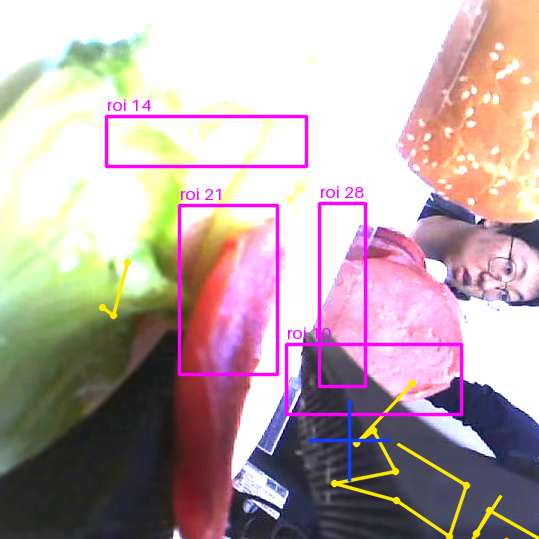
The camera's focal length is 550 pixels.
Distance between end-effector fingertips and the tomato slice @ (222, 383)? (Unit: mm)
The distance from the fingertips to the tomato slice @ (222, 383) is 23 millimetres.

